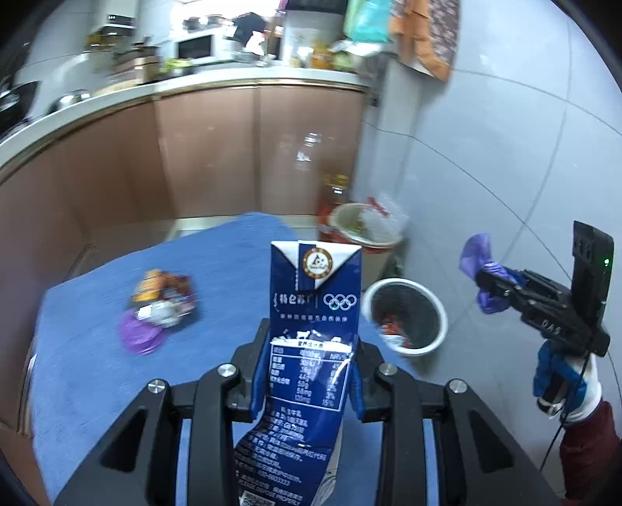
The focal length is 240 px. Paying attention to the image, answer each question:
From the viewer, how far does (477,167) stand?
1.558ft

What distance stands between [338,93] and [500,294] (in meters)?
0.959

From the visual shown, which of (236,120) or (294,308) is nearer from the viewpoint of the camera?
(294,308)

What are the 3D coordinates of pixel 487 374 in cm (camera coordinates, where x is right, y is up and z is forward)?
(46.0, -28.7, 43.1)

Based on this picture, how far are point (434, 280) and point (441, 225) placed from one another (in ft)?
0.598

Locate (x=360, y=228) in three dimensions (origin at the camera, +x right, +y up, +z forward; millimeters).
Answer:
(213, 134, 943)

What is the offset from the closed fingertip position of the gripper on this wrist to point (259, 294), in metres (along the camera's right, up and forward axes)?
(-0.070, -0.013, 0.216)

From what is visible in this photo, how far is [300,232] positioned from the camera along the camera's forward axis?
1236mm

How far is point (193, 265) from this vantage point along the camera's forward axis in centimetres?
37.4

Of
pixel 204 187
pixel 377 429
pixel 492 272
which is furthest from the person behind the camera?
pixel 204 187

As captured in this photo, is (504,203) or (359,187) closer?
(504,203)

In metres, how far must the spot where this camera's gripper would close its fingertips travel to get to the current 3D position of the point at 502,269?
0.217

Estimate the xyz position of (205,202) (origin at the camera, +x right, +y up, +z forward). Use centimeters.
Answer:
(-50.8, 29.3, 108.9)

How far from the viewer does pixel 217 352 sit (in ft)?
0.892

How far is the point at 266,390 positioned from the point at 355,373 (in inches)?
1.41

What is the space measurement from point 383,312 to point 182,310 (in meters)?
0.603

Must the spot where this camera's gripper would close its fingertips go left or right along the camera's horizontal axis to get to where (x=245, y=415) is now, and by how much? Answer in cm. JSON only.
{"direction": "left", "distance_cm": 2.0}

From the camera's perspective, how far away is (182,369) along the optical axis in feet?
0.809

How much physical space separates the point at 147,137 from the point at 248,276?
84.9 centimetres

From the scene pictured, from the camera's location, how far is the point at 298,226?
125.1cm

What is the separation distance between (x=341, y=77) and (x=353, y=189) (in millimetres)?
537

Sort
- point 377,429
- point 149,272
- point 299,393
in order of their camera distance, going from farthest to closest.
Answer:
point 149,272, point 377,429, point 299,393

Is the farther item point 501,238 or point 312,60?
point 312,60

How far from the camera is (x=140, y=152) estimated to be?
2.260 ft

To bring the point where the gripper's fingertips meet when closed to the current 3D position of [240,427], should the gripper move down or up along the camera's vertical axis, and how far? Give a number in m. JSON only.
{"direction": "down", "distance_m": 0.145}

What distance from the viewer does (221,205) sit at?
1113 mm

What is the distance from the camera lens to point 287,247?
9.4 centimetres
